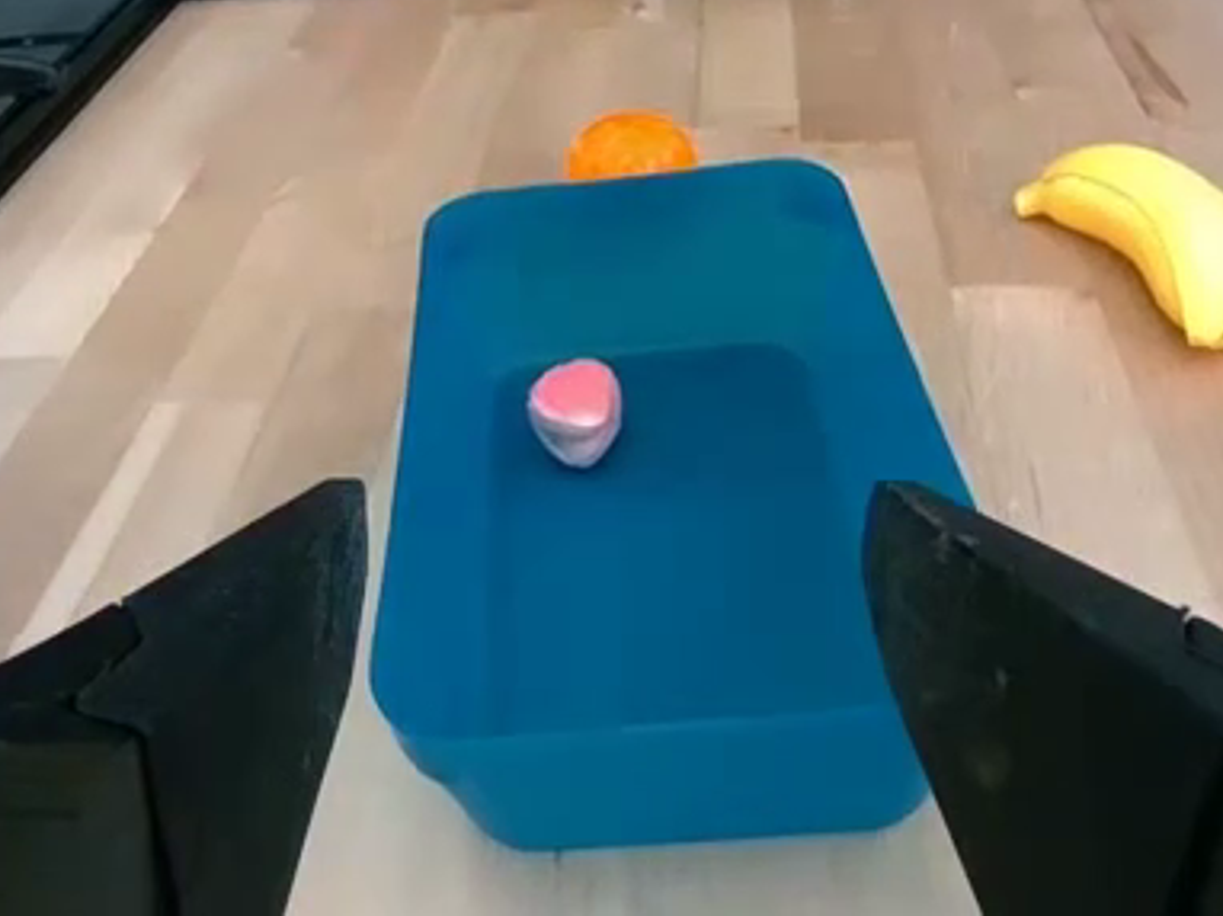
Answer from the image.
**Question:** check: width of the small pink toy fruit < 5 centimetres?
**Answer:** Yes.

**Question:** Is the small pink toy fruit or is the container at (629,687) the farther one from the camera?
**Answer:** The small pink toy fruit, I'd say.

